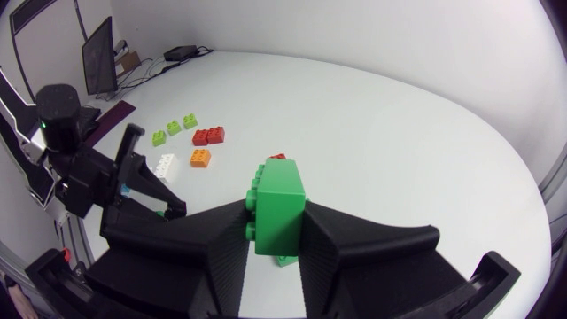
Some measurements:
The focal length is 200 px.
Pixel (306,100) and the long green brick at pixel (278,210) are 44.7 centimeters apart.
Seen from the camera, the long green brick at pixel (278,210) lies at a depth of 7.7 centimeters.
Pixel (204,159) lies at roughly 36.2 centimeters from the camera.
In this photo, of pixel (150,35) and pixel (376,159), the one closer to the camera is pixel (376,159).
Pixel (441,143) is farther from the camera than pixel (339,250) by 29.7 centimeters.
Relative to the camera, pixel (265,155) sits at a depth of 37.7 centimeters.
